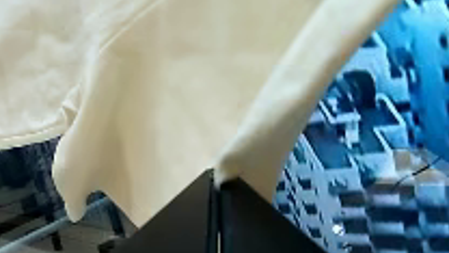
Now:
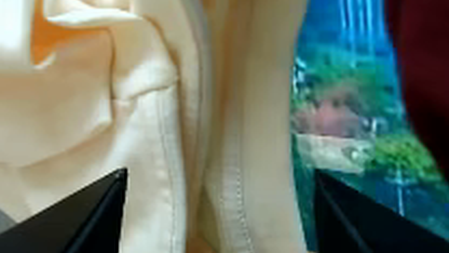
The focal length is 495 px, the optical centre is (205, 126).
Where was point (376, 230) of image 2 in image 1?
on the gripper
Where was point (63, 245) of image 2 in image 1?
on the gripper
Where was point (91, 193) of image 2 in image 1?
on the gripper
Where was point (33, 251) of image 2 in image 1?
on the gripper
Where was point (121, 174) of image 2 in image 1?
on the gripper
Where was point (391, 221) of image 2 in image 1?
on the gripper
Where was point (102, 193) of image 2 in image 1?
on the gripper
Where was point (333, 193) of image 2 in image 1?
on the gripper
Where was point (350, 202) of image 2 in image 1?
on the gripper
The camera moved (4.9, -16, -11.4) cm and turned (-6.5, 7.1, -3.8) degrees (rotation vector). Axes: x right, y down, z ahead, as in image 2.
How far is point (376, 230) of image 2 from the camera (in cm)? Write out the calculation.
Match in image 1: it moves with the camera, so can't triangulate
Depth ≈ 12.0 cm
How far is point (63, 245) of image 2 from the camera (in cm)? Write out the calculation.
Match in image 1: it moves with the camera, so can't triangulate
Depth ≈ 11.5 cm
